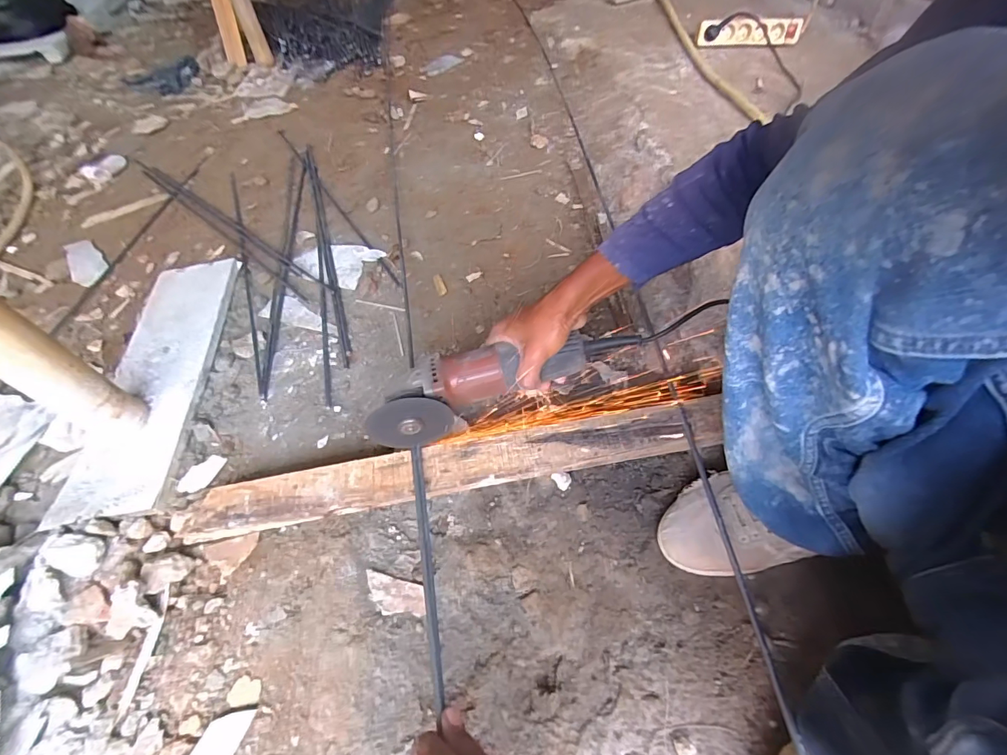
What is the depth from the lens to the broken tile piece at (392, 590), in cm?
50.9
